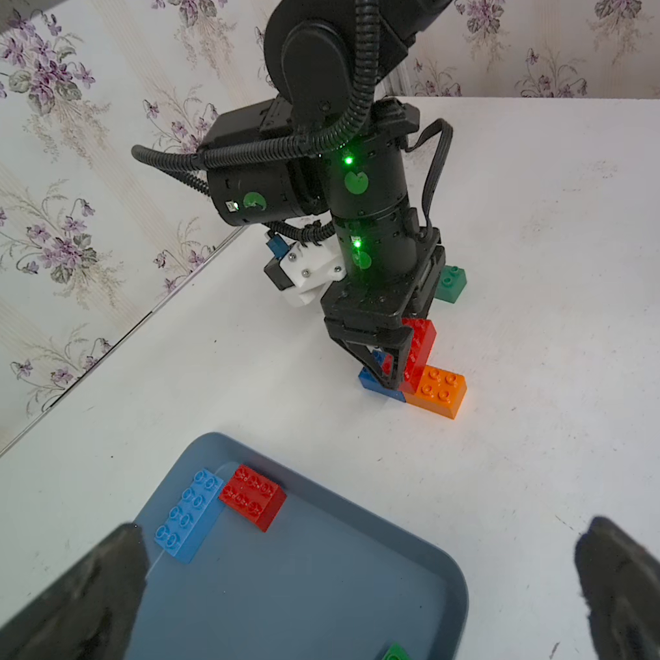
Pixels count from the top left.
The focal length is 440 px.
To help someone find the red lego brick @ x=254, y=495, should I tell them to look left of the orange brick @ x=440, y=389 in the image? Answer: Yes.
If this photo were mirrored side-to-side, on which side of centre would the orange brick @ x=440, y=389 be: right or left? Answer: Left.
